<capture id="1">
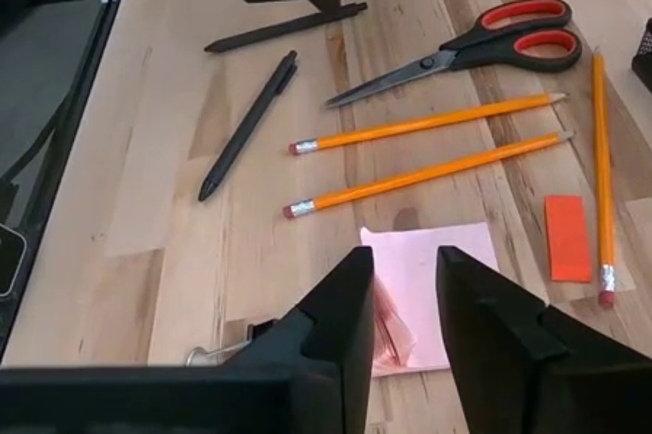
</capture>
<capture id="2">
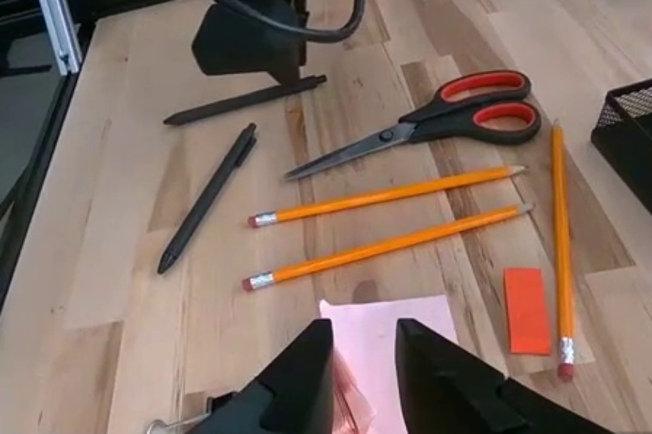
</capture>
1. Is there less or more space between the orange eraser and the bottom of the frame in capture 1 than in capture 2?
more
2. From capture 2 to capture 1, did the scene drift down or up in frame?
up
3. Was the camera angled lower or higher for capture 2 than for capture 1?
higher
